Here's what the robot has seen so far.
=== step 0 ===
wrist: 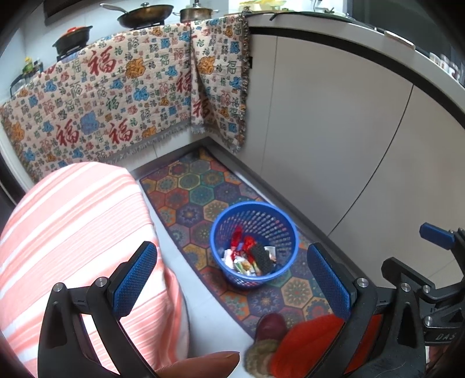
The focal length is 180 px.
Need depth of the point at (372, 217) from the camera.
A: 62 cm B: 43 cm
B: 43 cm
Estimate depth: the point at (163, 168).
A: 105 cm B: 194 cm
A: 105 cm
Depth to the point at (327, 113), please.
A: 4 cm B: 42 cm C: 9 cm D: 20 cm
B: 42 cm
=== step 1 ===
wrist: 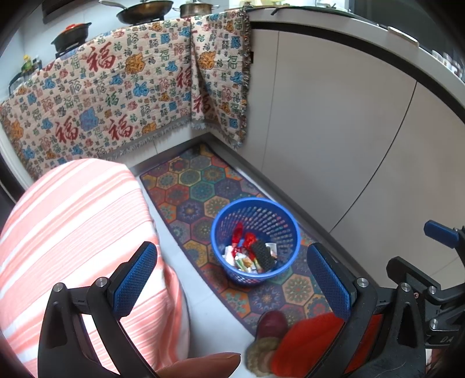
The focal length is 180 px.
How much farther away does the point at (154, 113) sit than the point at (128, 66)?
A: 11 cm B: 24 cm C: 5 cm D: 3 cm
B: 24 cm
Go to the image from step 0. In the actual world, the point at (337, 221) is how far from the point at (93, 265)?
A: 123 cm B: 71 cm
B: 71 cm
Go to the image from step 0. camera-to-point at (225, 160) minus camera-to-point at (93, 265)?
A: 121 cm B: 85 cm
B: 85 cm
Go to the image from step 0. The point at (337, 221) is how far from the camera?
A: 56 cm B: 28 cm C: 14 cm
A: 56 cm
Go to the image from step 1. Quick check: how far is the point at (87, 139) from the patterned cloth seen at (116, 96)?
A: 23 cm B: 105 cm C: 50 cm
A: 23 cm
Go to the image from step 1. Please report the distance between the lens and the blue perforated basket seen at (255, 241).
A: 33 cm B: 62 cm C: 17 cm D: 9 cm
B: 62 cm
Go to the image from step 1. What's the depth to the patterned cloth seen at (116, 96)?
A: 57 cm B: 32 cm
A: 57 cm
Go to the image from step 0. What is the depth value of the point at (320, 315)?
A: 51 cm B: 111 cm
A: 51 cm
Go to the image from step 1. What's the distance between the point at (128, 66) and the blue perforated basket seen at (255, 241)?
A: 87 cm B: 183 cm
A: 87 cm
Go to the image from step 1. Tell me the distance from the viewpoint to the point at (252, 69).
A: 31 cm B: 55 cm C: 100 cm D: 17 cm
B: 55 cm
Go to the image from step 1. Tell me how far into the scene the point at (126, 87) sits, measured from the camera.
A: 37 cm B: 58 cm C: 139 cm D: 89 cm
B: 58 cm
